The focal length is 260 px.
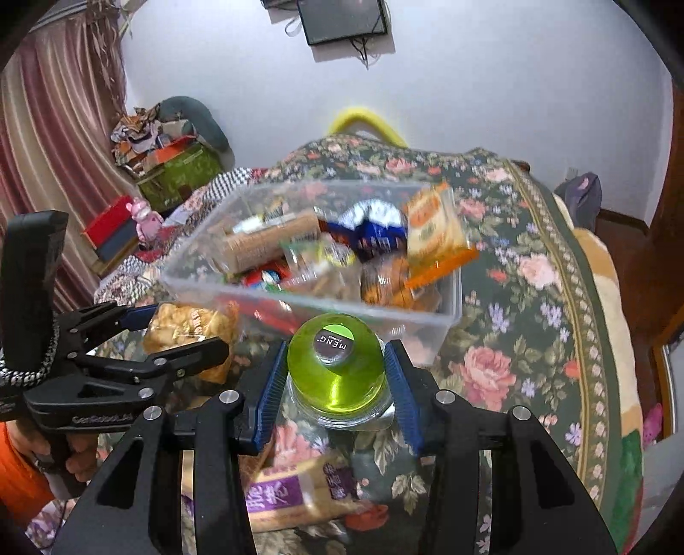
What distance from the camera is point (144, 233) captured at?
89.3 cm

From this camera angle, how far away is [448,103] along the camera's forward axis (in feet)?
3.329

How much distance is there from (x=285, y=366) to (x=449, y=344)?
0.149 metres

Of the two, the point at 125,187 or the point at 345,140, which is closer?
the point at 345,140

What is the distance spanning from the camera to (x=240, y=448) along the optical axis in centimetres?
6.3

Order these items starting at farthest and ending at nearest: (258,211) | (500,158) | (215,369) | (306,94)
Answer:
(306,94) > (500,158) > (258,211) > (215,369)

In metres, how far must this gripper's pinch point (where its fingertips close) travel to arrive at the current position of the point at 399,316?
0.046

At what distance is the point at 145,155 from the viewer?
1.247 meters

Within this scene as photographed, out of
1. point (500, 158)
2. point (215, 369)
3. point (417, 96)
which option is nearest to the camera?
point (215, 369)

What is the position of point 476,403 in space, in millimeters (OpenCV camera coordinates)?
(105, 89, 160)

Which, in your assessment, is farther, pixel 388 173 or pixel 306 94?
pixel 306 94

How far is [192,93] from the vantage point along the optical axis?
1.238 metres

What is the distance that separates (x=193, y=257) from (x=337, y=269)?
0.526 feet

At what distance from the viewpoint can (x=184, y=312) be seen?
0.555ft

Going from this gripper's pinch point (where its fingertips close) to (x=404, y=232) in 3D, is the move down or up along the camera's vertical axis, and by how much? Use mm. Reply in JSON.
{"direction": "up", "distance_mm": 79}

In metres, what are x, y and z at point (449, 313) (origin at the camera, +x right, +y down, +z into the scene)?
(0.070, 0.018, 0.149)

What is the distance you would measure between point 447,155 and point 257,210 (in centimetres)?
46.8

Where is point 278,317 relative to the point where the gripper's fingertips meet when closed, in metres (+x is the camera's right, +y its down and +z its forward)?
(-0.043, -0.011, 0.067)

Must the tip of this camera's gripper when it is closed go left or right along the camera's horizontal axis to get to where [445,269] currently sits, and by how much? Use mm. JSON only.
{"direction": "right", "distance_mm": 69}

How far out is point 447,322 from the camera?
0.460ft

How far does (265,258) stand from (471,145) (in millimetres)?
1403

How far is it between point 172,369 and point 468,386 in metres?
0.199

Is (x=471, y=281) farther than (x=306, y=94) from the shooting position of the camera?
No

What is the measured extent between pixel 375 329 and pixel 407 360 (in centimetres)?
6.8

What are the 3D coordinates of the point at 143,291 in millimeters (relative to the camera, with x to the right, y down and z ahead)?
(-543, 22, 612)

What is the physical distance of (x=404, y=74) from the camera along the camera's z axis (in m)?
0.967

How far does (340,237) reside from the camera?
239mm
